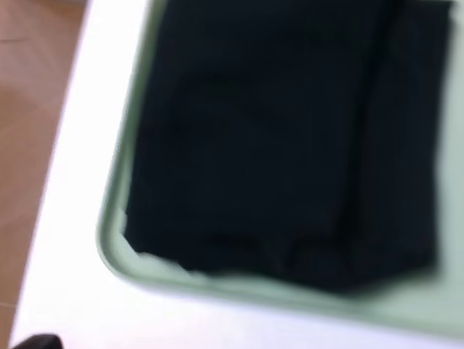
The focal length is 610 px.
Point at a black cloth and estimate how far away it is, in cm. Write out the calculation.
Position in the image: (286, 154)
Edge pixels: (141, 119), (435, 136)
Size in pixels = sqrt((435 - 141)^2 + (136 - 119)^2) = 294 px
Physical size ≈ 18.6 cm
Distance from the camera = focal length * physical size / size in pixels = 610 * 18.6 / 294 = 38.6 cm
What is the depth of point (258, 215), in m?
0.356
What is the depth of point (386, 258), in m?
0.374
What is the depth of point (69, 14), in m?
1.170
